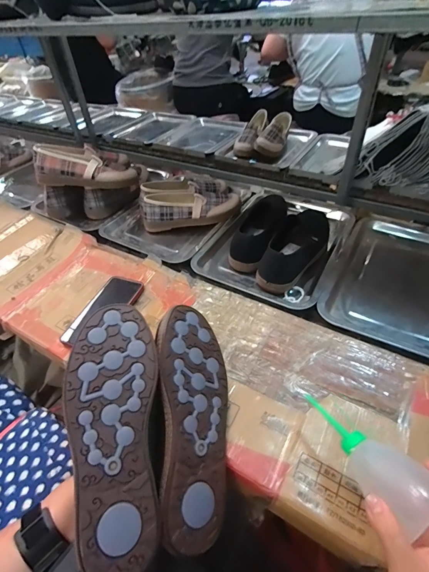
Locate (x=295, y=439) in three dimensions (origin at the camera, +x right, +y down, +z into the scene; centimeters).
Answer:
(10.5, 20.0, 39.5)

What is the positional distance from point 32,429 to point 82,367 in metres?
0.282

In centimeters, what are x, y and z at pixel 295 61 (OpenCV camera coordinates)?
(42.5, -118.4, 159.5)

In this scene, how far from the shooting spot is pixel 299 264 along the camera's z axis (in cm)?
58.9

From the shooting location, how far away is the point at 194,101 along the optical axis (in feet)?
6.834

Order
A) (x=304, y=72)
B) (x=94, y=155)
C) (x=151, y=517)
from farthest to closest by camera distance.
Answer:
(x=304, y=72) → (x=94, y=155) → (x=151, y=517)

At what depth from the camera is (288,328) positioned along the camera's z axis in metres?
0.524

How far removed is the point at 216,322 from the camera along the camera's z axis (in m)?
0.542

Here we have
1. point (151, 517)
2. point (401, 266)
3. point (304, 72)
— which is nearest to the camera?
point (151, 517)

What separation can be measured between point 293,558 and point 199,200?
88.6 centimetres

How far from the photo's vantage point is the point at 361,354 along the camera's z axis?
48.0 cm

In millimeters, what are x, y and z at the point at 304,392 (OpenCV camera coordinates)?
(130, 155, 439)

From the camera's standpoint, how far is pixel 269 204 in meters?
0.753

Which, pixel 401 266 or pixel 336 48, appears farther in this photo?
pixel 336 48

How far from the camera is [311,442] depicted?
0.390 meters

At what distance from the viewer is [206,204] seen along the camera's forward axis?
740mm

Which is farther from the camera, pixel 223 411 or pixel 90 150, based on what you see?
pixel 90 150

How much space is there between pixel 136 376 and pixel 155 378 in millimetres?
21

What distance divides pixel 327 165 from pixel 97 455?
1.026 m

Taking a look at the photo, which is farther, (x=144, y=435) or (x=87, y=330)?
(x=87, y=330)

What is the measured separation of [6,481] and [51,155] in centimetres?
68.7

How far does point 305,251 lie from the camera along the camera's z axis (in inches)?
23.55

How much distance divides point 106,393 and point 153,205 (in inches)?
19.84
